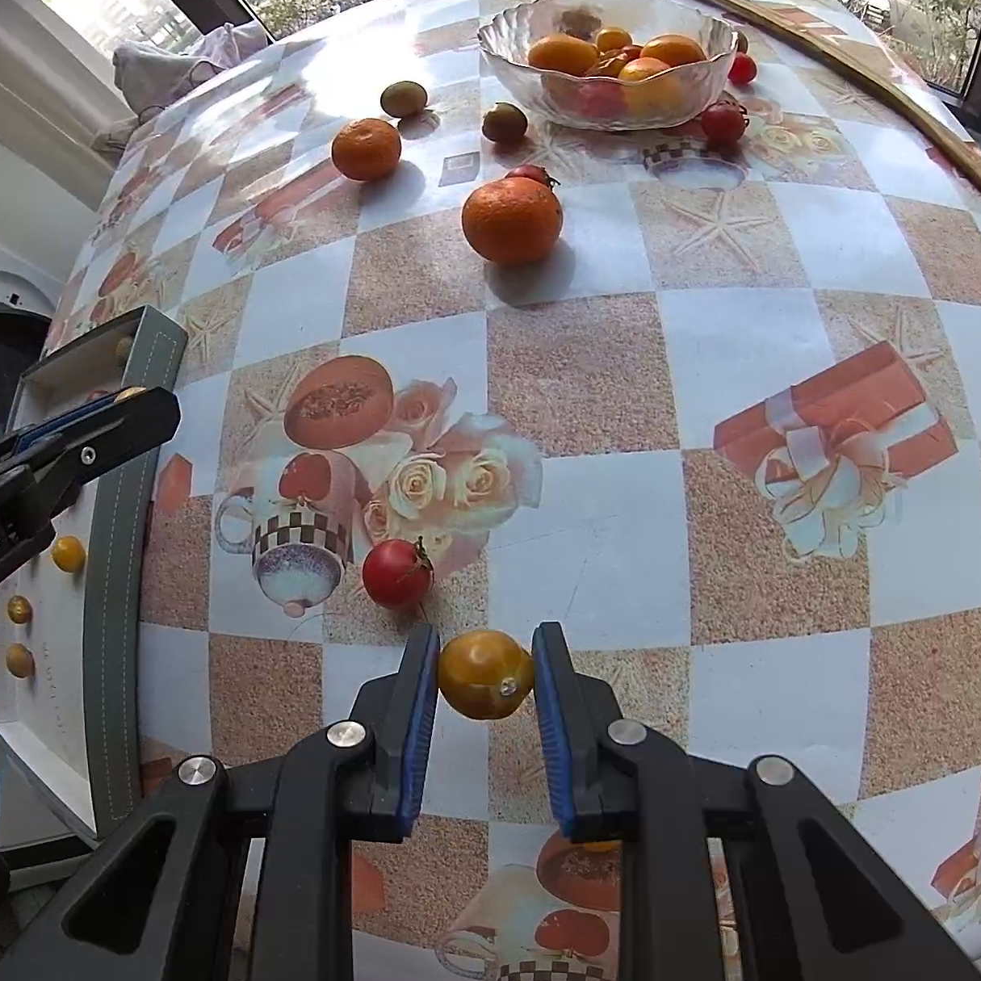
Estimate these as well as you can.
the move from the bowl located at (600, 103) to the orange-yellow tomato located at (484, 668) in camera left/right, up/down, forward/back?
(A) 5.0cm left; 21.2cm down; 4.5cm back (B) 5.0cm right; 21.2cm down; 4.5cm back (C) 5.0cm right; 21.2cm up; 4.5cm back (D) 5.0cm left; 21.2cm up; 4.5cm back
A

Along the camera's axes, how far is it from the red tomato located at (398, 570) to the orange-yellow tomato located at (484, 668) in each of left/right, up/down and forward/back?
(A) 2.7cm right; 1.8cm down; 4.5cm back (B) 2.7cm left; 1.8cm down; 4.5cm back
A

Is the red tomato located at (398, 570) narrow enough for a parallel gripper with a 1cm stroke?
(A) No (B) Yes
A

